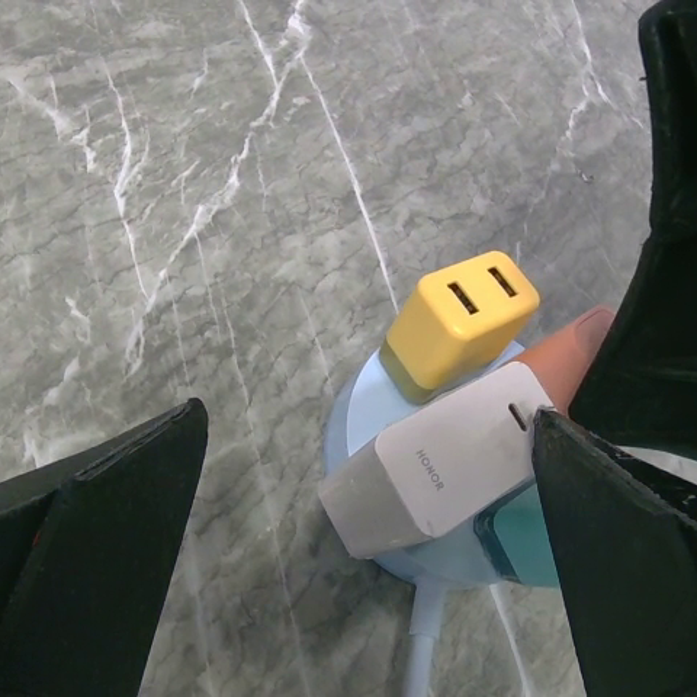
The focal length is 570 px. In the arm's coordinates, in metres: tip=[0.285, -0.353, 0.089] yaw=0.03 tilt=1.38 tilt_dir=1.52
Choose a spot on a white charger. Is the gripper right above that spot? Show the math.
White charger: pixel (455, 456)
Spot straight below the gripper: (300, 486)
Offset right in the picture: about 0.020 m
Offset up in the picture: about -0.011 m, ignoring height (the point only appears above the landing spot because of the viewpoint)
Picture right, in the arm's axes = (cos(yaw), sin(yaw)) = (cos(0.03), sin(0.03)) = (1.000, 0.030)
Picture up, in the arm's axes = (-sin(yaw), cos(yaw)) = (-0.030, 1.000)
Move = offset right * picture right + offset up * picture up = 0.020 * (1.000, 0.030) + (-0.011) * (-0.030, 1.000) = (0.020, -0.010) m
Target = tip + move = (0.285, -0.353) + (0.020, -0.010) = (0.305, -0.363) m
Distance to move = sqrt(0.020^2 + (-0.010)^2) = 0.022 m
Lined up (within 0.02 m)? 0.022 >= 0.02, so no
